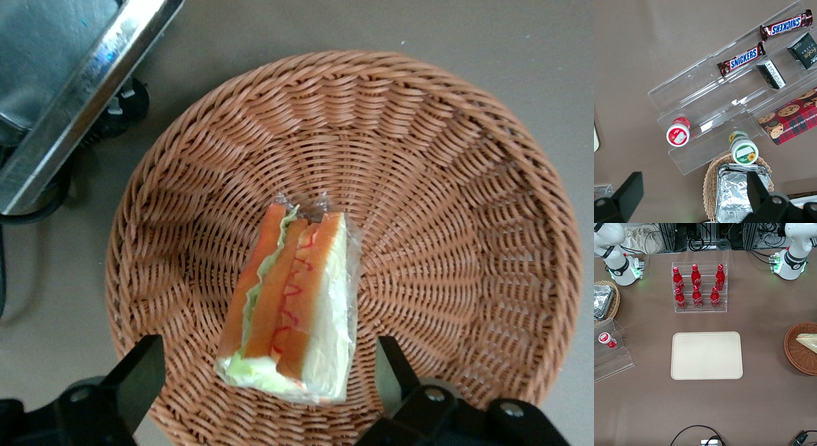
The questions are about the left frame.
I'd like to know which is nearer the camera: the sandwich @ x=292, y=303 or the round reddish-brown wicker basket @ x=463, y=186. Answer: sandwich
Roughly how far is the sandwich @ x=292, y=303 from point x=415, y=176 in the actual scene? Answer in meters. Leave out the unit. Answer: 0.138
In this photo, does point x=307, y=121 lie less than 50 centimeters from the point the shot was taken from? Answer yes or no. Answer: Yes.
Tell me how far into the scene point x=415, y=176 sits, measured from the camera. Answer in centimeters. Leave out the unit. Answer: 24.9
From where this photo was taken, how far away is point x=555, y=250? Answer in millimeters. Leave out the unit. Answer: 216
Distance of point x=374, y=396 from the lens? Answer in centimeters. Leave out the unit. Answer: 27.8
